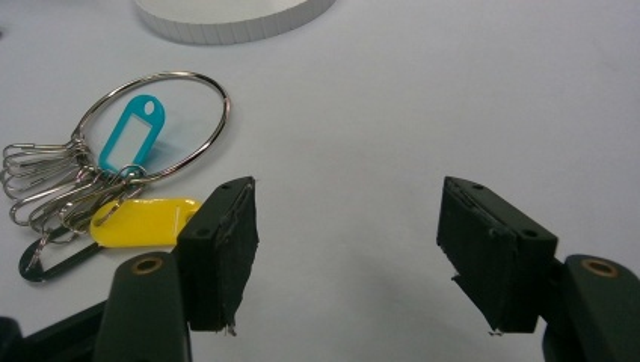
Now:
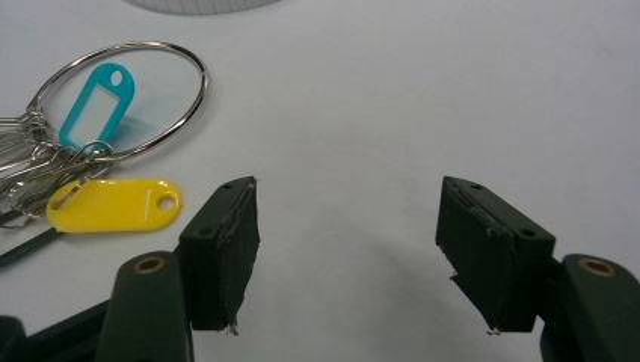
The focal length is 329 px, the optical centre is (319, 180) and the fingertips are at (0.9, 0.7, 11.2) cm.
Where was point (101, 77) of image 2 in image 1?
[136, 107]
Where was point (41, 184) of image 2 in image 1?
[84, 204]
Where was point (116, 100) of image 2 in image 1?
[149, 127]
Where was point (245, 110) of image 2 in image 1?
[263, 133]
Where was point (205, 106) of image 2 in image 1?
[227, 130]
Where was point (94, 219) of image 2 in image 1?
[130, 235]
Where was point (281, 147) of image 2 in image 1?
[295, 165]
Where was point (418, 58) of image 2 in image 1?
[426, 76]
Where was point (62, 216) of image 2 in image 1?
[103, 232]
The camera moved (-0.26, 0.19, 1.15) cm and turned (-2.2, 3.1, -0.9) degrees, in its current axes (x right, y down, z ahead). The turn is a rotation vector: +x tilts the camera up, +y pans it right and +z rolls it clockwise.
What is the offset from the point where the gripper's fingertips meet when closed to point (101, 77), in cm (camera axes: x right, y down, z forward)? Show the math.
Match in image 1: (136, 107)
Lens distortion: small
With the camera's turn undone = (136, 107) rotated by (2.2, -3.1, 0.9) degrees = (111, 88)
Parallax in y = 88 − 77 = 11 px
Pixels from centre = 88 − 180 = -92 px
Depth = (focal length × move down − pixels from centre × move ahead) ÷ parallax = (329 × 0.19 − (-92) × 1.15) ÷ 11 = (62.51 − (-105.8)) ÷ 11 = 168.31 ÷ 11 = 15.3 cm
Right of the camera = (x − centre x) × depth ÷ focal length = (101 − 319) × 15.3 ÷ 329 = -10.1 cm
Down from the camera = (y − centre y) × depth ÷ focal length = (77 − 180) × 15.3 ÷ 329 = -4.8 cm
From the fingertips = (right, down, depth) − fingertips = (-10.1, -4.8, 15.3) − (0.9, 0.7, 11.2) = (-11.0, -5.5, 4.1) cm
Between the fingers? no
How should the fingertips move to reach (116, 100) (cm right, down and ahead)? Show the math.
Match in image 1: (149, 127)
Lens distortion: small
With the camera's turn undone = (149, 127) rotated by (2.2, -3.1, 0.9) degrees = (125, 109)
Parallax in x = 125 − 116 = 9 px, too small to triangulate
Depth by eye ≈ 14.5 cm
Right of the camera = (x − centre x) × depth ÷ focal length = (116 − 319) × 14.5 ÷ 329 = -8.9 cm
Down from the camera = (y − centre y) × depth ÷ focal length = (100 − 180) × 14.5 ÷ 329 = -3.5 cm
From the fingertips = (right, down, depth) − fingertips = (-8.9, -3.5, 14.5) − (0.9, 0.7, 11.2) = (-9.8, -4.2, 3.3) cm
Between the fingers? no
